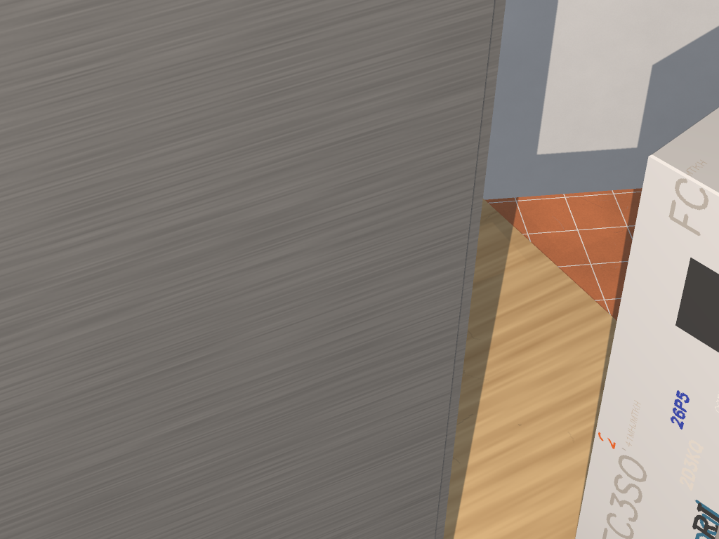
(1) How far off is the spot at (647, 400) from whoever took this picture? A rough figure will do.
Solution: Looks like 70 cm.
(2) From the camera's point of view, is the spot at (594, 375) more than 100 cm away?
Solution: no
(3) Tell me the distance from the viewpoint to the spot at (514, 133). A rough figure will do.
Solution: It's 121 cm away.
(4) Estimate depth: the spot at (261, 492). A rough figure will do.
Solution: Somewhere near 59 cm.
(5) Check whether the distance from the camera to the spot at (224, 483) is below 90 cm.
Solution: yes
